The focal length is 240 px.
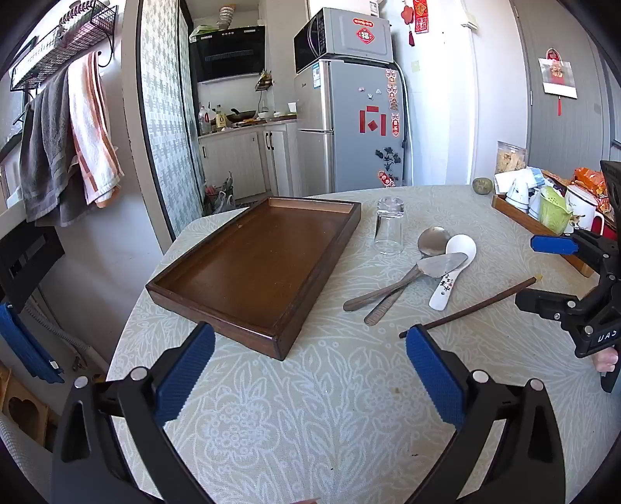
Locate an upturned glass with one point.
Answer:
(389, 225)

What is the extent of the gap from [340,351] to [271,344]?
5.5 centimetres

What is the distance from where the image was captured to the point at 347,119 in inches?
32.19

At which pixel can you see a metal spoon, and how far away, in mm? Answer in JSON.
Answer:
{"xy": [431, 242], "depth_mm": 279}

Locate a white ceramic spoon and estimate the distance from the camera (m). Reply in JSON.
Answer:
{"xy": [458, 267], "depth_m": 0.235}

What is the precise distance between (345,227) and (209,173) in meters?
1.95

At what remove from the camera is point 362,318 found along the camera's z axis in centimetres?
20.5

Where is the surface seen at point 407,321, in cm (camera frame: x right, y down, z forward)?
(8.8, 5.8, 19.6)

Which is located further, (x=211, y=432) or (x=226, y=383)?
(x=226, y=383)

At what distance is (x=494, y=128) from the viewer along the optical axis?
0.73m

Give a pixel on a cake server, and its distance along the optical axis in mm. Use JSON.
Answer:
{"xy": [435, 267], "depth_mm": 236}

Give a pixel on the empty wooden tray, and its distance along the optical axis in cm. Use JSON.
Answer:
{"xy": [256, 267], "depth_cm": 27.0}

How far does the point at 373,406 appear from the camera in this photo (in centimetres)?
13.5

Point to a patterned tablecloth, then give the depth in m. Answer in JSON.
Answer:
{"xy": [311, 407], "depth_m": 0.139}

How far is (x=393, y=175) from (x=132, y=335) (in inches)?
43.07

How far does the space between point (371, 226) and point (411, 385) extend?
254 mm

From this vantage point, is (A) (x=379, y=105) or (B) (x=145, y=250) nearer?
(B) (x=145, y=250)

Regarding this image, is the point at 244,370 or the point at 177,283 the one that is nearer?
the point at 244,370

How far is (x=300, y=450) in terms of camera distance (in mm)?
112

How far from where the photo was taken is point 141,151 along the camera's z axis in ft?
1.72

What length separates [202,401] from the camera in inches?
5.57

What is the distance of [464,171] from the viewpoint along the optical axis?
83.5 cm

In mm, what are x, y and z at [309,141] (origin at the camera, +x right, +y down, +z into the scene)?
(4, -528, 1002)
